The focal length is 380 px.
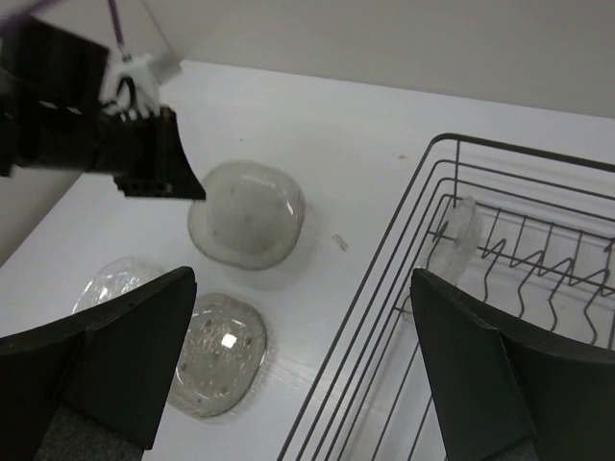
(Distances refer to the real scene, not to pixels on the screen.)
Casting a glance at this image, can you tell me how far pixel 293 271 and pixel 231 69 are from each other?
50.4cm

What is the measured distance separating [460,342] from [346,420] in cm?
35.4

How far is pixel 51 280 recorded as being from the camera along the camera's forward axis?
23.65 inches

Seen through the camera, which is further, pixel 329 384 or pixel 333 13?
pixel 333 13

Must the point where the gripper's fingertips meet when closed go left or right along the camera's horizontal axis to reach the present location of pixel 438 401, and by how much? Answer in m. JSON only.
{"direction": "right", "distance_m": 0.043}

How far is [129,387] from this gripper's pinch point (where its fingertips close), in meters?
0.071

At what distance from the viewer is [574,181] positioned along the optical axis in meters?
0.484

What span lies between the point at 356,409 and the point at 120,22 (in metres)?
0.803

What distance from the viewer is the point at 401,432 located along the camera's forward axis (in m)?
0.382

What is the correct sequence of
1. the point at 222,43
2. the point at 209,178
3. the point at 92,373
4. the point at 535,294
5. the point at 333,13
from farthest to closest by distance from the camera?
the point at 222,43
the point at 333,13
the point at 209,178
the point at 535,294
the point at 92,373

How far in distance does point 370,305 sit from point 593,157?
14.16 inches

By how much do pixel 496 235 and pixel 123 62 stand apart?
1.528ft

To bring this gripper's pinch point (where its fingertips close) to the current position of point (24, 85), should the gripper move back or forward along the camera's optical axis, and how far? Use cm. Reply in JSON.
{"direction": "forward", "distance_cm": 12.7}

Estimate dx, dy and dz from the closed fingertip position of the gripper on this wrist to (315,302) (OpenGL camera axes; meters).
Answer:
(0.005, -0.076, -0.332)

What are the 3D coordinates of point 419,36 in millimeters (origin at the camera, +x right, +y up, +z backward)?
(152, 282, -551)

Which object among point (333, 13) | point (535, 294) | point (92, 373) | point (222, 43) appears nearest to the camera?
point (92, 373)

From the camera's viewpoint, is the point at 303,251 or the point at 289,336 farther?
the point at 303,251

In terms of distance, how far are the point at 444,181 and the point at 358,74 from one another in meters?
0.268

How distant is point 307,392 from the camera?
427 mm

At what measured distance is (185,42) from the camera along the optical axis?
31.67 inches

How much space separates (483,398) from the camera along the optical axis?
8.4cm

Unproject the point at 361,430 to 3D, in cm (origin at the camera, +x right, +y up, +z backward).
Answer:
(4.8, -21.3, -39.3)

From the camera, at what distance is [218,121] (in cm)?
71.1

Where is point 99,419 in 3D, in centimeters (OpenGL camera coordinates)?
(-4.9, -4.3, -8.4)

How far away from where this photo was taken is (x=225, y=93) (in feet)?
2.466

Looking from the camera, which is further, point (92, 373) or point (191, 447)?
point (191, 447)

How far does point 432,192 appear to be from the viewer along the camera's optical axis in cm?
52.4
